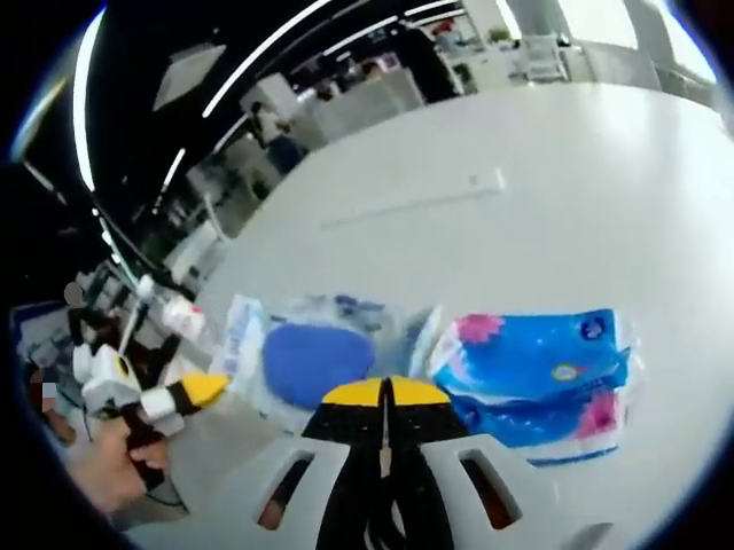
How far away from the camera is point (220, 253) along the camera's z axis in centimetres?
152.0

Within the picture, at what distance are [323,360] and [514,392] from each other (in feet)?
0.501

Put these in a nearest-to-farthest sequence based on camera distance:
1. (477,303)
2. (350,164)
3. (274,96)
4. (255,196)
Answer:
(477,303), (350,164), (274,96), (255,196)

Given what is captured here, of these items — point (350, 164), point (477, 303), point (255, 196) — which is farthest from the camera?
point (255, 196)

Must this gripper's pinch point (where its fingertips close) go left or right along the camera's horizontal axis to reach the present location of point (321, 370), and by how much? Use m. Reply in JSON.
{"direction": "left", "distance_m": 0.062}

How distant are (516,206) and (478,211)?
0.151 feet

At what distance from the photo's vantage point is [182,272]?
59.10 inches

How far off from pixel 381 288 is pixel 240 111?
4586 mm

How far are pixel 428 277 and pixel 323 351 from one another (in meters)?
0.121

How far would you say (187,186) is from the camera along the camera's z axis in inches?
131.73

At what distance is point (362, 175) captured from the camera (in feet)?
1.589

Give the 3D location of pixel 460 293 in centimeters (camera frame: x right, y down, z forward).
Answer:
(7.0, 2.3, 20.5)

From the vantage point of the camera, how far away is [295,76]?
256.0 centimetres

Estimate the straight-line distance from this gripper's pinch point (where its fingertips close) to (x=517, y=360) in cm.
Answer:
8.2

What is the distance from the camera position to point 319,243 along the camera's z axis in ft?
1.250

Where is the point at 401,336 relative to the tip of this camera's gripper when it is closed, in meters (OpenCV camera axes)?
(0.007, 0.002, 0.070)

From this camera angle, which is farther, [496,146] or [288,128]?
[288,128]

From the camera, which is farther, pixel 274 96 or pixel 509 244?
pixel 274 96

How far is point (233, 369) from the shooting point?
0.202 m

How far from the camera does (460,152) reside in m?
0.370

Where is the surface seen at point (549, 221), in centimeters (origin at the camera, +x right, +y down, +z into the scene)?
(17.3, -4.7, 20.2)

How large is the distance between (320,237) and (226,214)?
181.74 inches

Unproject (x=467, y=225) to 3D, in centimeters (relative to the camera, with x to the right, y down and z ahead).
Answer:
(9.6, -4.7, 25.5)

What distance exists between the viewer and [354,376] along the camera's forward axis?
0.181 metres

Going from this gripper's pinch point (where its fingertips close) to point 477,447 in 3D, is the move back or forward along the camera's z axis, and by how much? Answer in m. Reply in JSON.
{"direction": "back", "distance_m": 0.077}

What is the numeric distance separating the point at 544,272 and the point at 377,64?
293.9 centimetres

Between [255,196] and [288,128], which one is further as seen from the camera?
[255,196]
